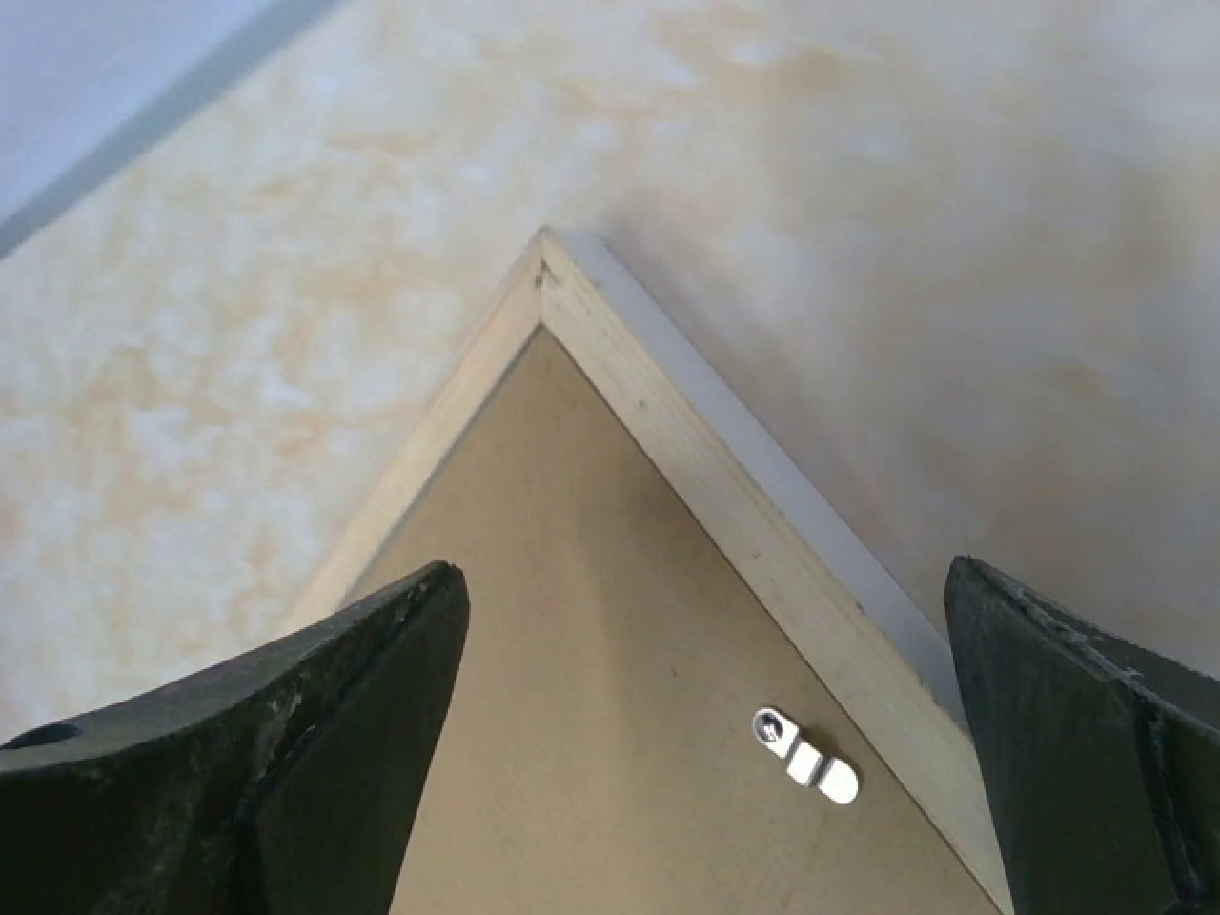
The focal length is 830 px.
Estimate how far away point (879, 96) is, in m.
0.159
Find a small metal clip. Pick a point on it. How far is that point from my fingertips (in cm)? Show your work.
Where the fingertips would meet: at (705, 576), depth ≈ 14.9 cm
Small metal clip: at (818, 771), depth ≈ 16.6 cm
Ahead = object depth − fingertip depth = 16.6 − 14.9 = 1.7 cm
Right of the fingertips ≈ 2.2 cm
Down from the fingertips ≈ 4.2 cm
Distance = √(ahead² + right² + down²) = √(1.7² + 2.2² + 4.2²) = 5.0 cm
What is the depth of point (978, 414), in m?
0.151
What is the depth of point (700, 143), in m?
0.180
